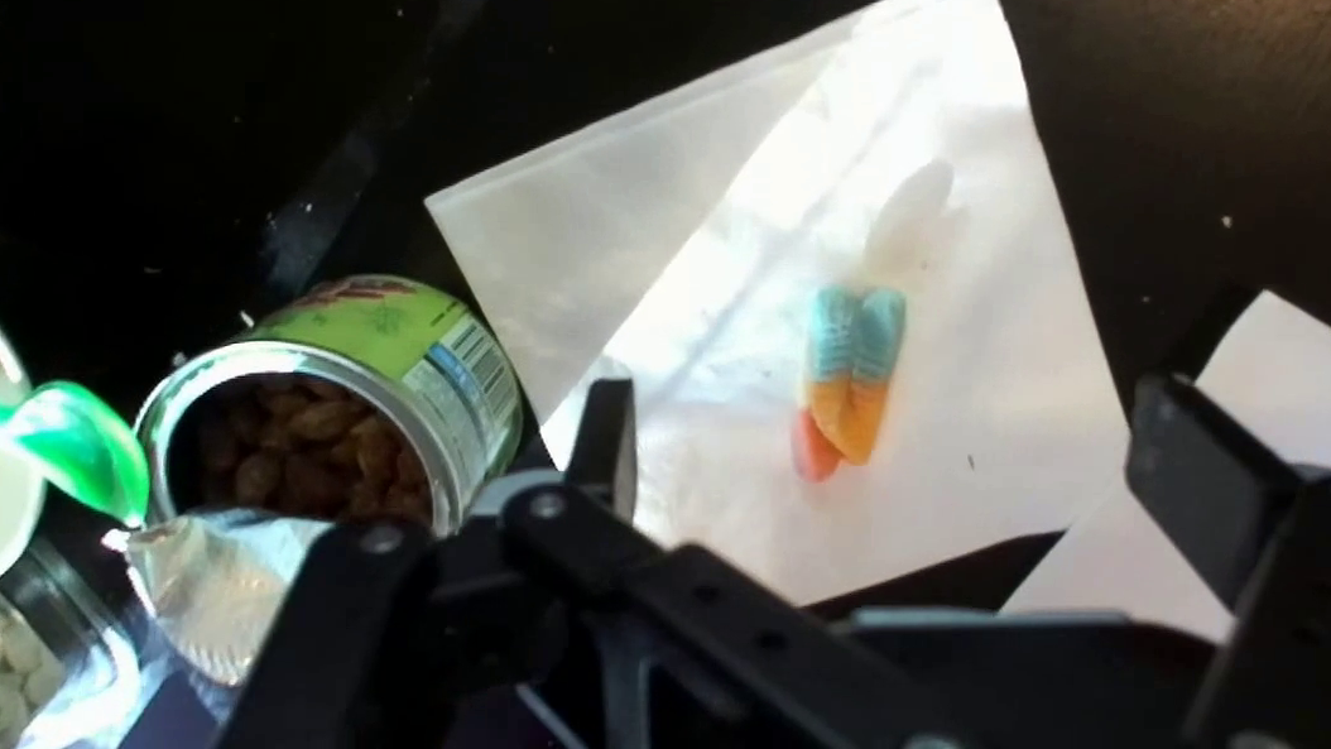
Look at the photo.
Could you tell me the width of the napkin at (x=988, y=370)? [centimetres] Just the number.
17.1
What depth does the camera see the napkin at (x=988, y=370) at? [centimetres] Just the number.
27.8
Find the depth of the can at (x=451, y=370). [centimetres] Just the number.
25.2
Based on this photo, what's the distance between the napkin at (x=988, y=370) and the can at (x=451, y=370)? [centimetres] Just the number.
15.6
